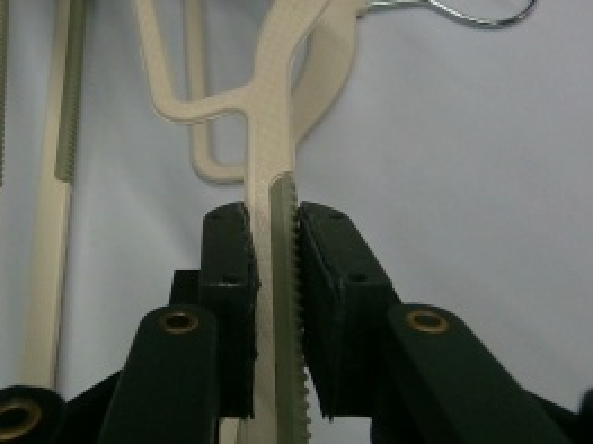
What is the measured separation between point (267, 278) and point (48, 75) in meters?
0.153

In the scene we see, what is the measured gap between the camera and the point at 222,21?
0.204 m

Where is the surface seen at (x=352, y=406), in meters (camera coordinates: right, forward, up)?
(0.008, 0.077, -0.028)

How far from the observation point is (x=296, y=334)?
0.086m

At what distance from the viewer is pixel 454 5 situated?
21.7 cm

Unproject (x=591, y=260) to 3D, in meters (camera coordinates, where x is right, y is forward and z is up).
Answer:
(0.097, 0.178, -0.013)

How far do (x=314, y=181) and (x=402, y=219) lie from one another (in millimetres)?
33

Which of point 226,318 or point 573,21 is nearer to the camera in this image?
point 226,318

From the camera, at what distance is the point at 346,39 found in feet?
0.665

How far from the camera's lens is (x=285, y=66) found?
104 millimetres

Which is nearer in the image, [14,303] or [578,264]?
[14,303]

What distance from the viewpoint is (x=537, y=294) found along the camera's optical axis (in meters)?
0.172

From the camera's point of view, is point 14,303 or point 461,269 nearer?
point 14,303

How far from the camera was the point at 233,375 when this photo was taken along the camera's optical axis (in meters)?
0.074

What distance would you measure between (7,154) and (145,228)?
6.2 cm

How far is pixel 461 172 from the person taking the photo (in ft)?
0.612

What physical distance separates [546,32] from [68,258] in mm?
209

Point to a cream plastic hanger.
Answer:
(271, 224)
